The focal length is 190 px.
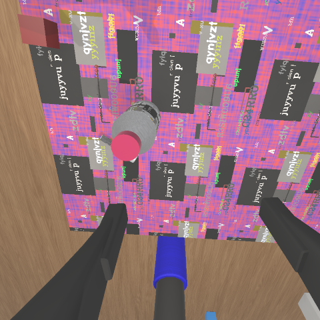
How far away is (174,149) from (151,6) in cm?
21.4

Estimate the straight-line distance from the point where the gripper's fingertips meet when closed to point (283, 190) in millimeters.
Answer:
369

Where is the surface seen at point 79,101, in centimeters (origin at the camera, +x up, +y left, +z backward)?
(9.7, 13.3, -32.8)

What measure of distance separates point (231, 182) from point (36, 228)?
1.865m

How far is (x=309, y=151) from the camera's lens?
0.334m

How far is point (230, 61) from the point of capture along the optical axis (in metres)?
0.283

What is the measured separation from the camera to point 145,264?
1.835m

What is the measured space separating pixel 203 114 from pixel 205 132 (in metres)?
0.034

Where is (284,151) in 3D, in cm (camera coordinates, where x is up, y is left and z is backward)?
(1.6, -23.0, -33.9)

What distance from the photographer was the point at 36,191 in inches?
60.26

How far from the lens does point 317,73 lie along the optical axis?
0.280 m

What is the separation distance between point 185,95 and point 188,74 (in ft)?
0.102

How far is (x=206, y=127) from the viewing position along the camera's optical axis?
0.331 meters

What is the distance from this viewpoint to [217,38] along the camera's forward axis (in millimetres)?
272

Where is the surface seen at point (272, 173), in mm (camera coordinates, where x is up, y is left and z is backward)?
(-26, -220, -360)

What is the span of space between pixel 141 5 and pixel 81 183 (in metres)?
0.322

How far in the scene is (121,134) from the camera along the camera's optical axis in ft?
0.646

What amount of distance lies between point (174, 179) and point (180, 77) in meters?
0.188

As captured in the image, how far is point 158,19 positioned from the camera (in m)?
0.269
